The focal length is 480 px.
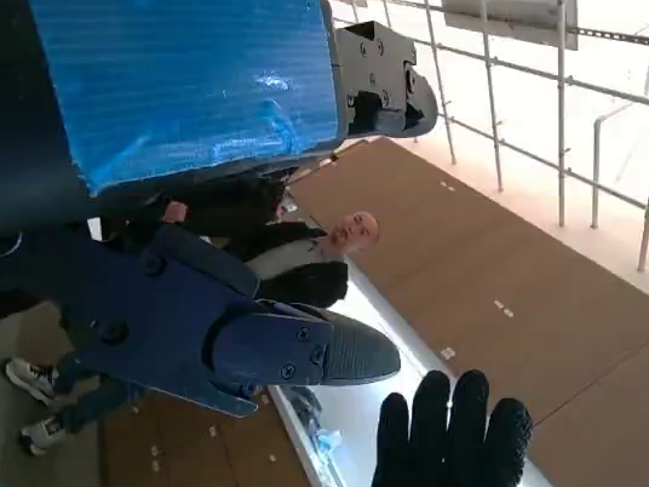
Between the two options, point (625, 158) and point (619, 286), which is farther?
point (625, 158)

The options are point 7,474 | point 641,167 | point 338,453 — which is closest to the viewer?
point 7,474

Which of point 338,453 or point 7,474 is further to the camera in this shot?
point 338,453

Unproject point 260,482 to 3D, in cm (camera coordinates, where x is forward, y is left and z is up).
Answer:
(189.9, 25.1, -95.0)

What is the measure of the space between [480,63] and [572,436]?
9.225 ft

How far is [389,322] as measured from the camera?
2.361 m

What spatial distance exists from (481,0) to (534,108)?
0.836 m

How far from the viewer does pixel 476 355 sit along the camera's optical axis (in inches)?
78.57

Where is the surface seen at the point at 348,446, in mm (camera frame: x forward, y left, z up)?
(2159, -108, -922)

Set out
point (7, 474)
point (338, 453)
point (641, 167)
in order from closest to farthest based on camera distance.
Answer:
point (7, 474) → point (338, 453) → point (641, 167)

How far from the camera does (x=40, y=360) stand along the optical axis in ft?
7.407

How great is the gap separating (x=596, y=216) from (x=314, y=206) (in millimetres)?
1826

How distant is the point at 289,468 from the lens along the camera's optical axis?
1910 millimetres

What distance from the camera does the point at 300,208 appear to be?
3.322m

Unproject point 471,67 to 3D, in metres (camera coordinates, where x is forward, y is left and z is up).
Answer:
(3.630, -1.149, 1.376)

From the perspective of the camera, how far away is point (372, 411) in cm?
224.0

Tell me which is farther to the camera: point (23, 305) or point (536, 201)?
point (536, 201)

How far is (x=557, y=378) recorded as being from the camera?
1.788m

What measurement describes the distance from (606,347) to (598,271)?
1.327 ft

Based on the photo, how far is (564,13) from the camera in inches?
100.49

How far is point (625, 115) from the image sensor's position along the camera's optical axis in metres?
2.695

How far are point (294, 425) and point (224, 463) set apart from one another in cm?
32.9

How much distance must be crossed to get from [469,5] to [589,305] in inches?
87.62
